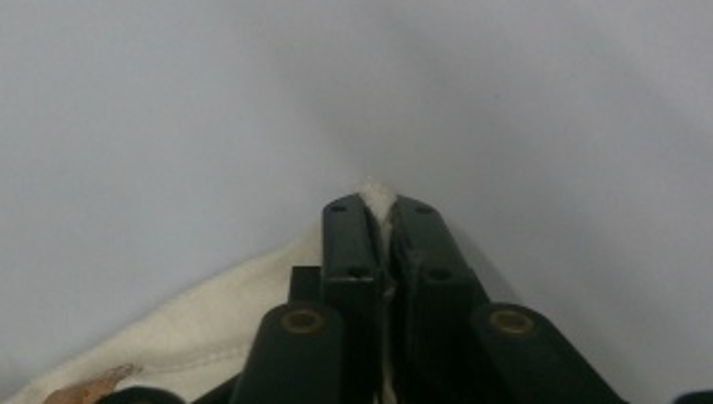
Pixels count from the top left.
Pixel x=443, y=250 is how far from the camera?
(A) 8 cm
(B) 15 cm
(A) 8 cm

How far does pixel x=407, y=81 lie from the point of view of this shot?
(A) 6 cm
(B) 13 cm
(B) 13 cm

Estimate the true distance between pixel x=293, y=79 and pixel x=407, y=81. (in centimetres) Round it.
3 cm.

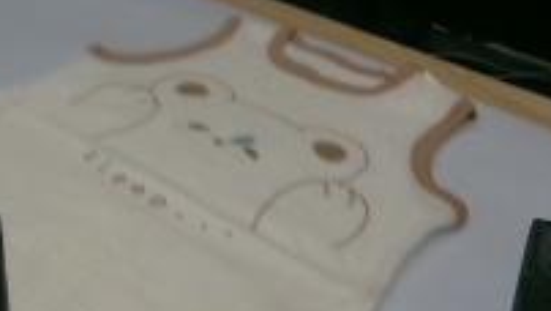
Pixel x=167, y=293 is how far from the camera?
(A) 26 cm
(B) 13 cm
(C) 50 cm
(A) 26 cm

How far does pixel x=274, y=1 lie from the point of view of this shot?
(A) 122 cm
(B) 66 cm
(B) 66 cm

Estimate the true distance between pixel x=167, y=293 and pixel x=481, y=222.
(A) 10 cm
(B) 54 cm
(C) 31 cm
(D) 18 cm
(D) 18 cm

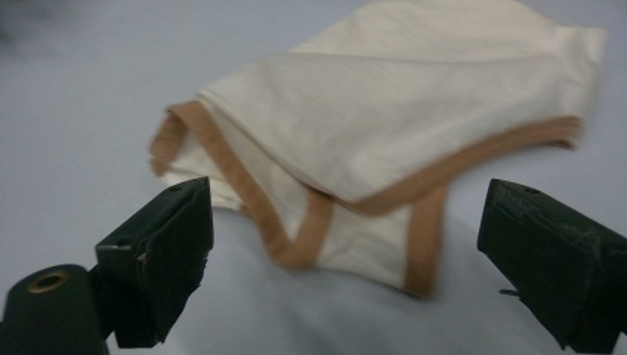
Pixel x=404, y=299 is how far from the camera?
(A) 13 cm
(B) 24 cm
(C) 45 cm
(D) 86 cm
(A) 13 cm

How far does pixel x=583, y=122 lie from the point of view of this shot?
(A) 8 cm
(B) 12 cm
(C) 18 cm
(C) 18 cm

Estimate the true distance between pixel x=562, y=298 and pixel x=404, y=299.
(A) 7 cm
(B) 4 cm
(A) 7 cm

